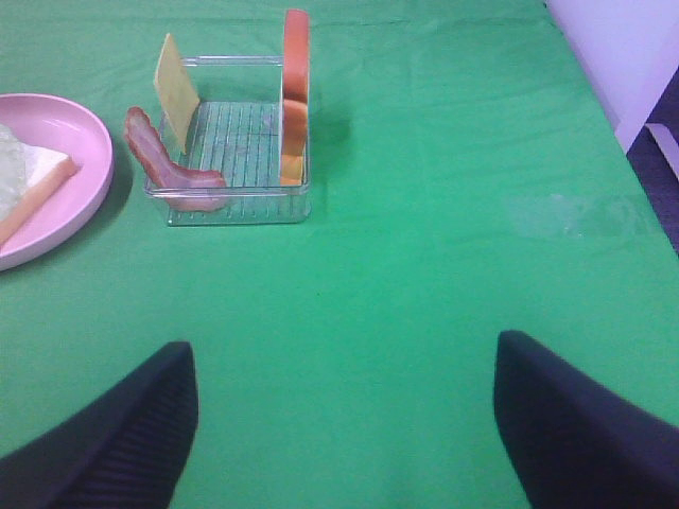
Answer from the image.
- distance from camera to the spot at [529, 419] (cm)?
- ~10.3 cm
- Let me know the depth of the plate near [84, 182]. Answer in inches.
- ~18.6 in
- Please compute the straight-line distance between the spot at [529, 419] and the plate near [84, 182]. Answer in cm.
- ~45.9 cm
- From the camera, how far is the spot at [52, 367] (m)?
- ~0.368 m
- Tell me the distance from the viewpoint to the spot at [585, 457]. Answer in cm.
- ~8.3 cm
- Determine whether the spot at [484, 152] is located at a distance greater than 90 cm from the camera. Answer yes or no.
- no
